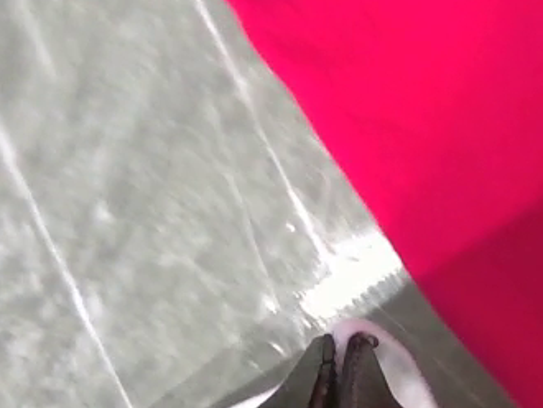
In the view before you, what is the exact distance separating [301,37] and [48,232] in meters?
0.159

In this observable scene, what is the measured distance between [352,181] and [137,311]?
0.132 metres

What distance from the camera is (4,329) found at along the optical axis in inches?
11.70

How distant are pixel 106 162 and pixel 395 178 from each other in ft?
0.419

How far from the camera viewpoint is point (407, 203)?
0.434 ft

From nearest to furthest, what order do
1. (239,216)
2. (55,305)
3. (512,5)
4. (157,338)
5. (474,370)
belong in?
1. (512,5)
2. (474,370)
3. (239,216)
4. (157,338)
5. (55,305)

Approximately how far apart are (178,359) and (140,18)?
0.115 metres

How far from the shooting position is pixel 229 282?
21.2cm

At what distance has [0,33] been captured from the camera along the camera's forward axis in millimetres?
246

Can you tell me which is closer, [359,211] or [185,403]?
[359,211]

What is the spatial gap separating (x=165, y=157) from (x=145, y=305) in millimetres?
58

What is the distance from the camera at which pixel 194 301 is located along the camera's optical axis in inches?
8.80

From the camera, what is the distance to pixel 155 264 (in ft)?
0.755

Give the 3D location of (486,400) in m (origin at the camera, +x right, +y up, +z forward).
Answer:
(0.059, -0.054, 0.167)

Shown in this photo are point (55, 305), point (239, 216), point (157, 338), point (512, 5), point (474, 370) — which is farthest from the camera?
point (55, 305)

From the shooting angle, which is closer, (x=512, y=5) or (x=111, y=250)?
(x=512, y=5)

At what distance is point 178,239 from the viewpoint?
221 millimetres

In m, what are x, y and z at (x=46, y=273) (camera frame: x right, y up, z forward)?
(-0.088, -0.028, 0.268)

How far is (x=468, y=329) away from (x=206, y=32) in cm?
11.4

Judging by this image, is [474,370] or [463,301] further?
[474,370]

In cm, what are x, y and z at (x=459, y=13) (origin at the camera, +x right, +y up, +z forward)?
(3.6, 3.6, 12.3)

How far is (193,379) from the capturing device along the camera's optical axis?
23.4 cm

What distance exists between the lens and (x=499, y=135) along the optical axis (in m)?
0.122
